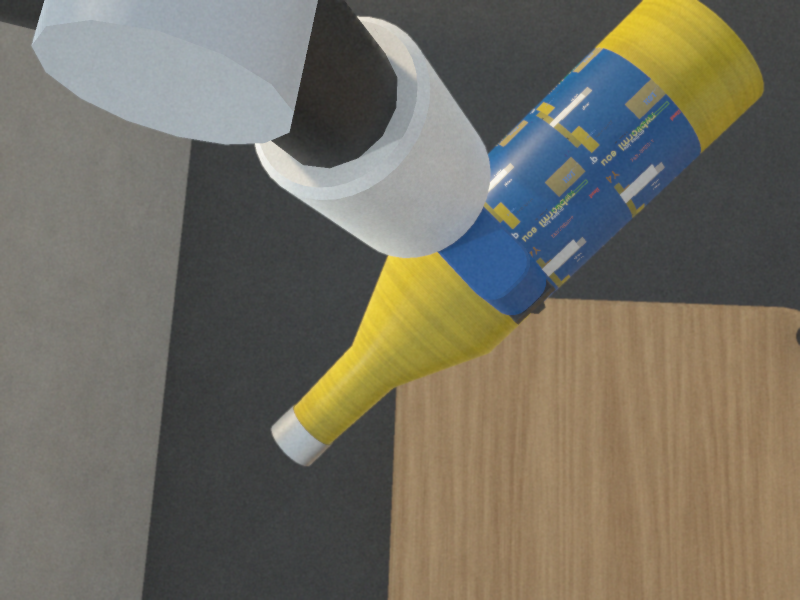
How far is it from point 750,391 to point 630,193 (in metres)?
0.455

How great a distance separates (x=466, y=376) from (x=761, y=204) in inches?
30.17

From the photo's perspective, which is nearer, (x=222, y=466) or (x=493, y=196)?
(x=493, y=196)

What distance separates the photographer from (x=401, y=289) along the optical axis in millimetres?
386

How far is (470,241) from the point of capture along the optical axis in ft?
0.978

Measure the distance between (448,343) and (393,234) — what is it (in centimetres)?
12.4

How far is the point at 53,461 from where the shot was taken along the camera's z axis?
0.831 metres

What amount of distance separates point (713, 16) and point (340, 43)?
232 millimetres

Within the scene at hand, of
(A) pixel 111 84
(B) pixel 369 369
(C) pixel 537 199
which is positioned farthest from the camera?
(B) pixel 369 369

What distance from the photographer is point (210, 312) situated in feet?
4.019

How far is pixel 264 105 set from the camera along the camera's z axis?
171 mm

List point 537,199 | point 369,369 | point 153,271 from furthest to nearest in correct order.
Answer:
1. point 153,271
2. point 369,369
3. point 537,199

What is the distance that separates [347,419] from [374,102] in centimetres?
22.8

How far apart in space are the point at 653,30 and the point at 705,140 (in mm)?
59

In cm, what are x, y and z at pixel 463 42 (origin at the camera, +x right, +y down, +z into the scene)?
(10.7, -43.6, 131.1)

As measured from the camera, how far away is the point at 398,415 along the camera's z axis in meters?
0.742

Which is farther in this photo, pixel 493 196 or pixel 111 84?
pixel 493 196

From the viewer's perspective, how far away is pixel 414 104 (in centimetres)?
23.1

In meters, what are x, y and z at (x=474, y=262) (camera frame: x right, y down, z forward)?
(0.028, -0.014, 0.296)

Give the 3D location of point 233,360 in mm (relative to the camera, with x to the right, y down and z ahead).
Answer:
(-260, 95, 1211)

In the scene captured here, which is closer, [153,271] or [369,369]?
[369,369]

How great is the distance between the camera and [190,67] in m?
0.158

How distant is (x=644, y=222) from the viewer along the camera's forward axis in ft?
4.107
